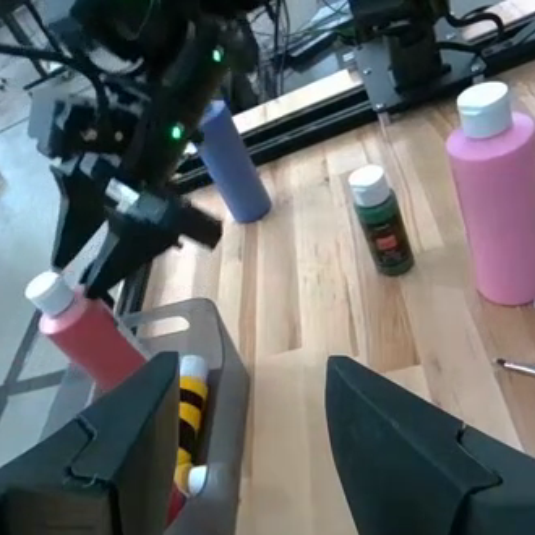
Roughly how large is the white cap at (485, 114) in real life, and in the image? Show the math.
Real span ≈ 3.3 cm
Edges: (480, 83), (489, 137)
Span in the image = √((489 − 480)² + (137 − 83)²) = 55 px
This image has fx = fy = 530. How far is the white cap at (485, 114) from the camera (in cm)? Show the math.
Distance from the camera = focal length × real span ÷ span in the image = 530 × 3.3 ÷ 55 = 31.8 cm
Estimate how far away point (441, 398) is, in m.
0.364
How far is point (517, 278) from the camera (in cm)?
36.9
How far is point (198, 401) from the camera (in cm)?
42.8
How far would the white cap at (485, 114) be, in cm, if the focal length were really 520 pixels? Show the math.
Distance from the camera = focal length × real span ÷ span in the image = 520 × 3.3 ÷ 55 = 31.2 cm
